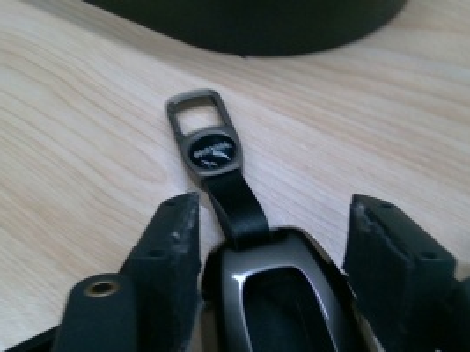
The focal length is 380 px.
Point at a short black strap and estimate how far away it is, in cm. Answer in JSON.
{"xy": [238, 210], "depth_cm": 9.4}
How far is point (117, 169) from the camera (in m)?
0.13
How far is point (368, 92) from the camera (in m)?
0.15
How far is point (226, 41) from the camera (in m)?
0.16
